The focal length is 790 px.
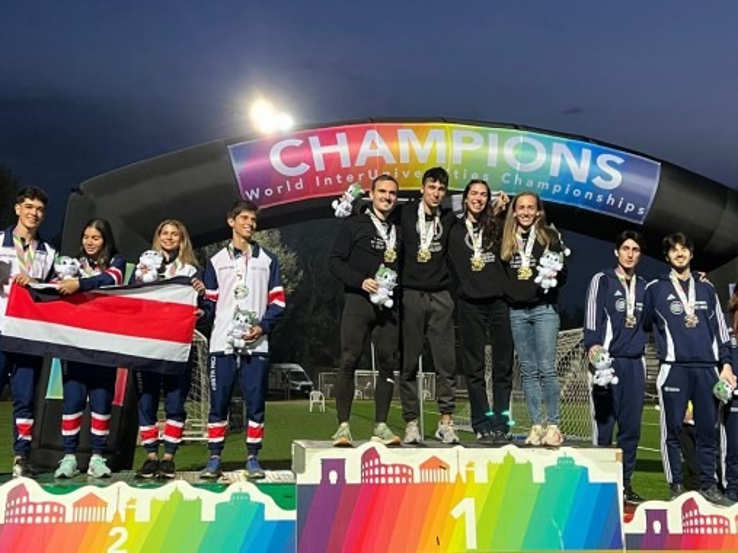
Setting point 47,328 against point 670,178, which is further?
point 670,178

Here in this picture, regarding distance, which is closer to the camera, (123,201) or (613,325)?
(613,325)

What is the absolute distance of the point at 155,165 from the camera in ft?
25.4

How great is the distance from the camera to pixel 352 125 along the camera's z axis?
26.9 feet

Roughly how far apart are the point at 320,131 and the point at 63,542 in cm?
489

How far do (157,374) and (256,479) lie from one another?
40.0 inches

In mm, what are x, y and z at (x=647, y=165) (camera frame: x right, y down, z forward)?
(2920, -1170, 8241)

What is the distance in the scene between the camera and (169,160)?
7790 millimetres

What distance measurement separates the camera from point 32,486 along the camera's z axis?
4.46 m

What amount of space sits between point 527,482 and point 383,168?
4.09m

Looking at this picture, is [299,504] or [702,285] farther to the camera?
[702,285]

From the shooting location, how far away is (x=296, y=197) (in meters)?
8.05

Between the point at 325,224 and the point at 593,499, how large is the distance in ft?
138

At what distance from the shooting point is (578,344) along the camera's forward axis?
13.6 metres

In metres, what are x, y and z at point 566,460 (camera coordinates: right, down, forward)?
(1.25, 1.16, 4.95)

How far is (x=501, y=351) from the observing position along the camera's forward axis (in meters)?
5.52

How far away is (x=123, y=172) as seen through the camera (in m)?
7.69

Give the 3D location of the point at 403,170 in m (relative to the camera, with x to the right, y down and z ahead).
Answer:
(0.36, -1.09, 8.11)

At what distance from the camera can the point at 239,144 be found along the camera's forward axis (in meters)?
7.92

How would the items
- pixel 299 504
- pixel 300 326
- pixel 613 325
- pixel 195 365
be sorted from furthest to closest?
1. pixel 300 326
2. pixel 195 365
3. pixel 613 325
4. pixel 299 504

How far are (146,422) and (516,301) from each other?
2670 mm

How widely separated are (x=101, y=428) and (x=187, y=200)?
307cm

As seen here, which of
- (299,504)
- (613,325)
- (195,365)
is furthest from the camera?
(195,365)
